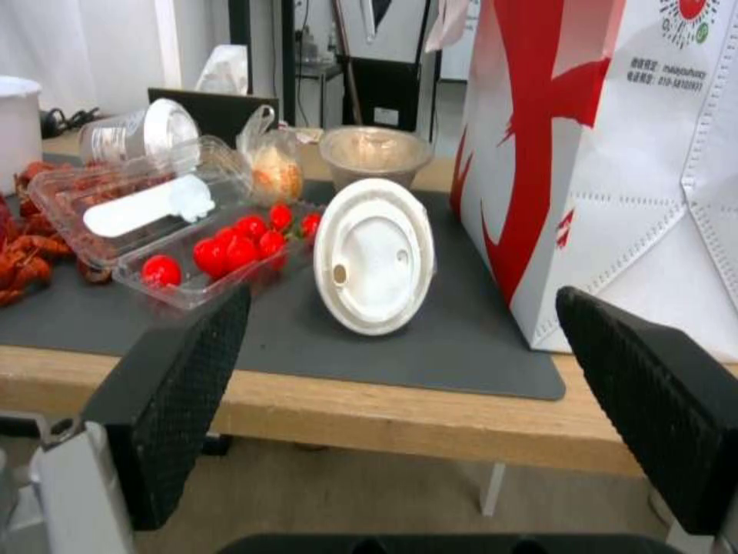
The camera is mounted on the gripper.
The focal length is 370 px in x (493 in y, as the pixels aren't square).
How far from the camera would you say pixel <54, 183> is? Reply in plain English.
In this image, the depth of pixel <54, 183> is roughly 33.9 cm.

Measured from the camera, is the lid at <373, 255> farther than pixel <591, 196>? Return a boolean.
True

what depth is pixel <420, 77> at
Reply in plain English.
Pixel <420, 77> is at a depth of 252.0 cm.

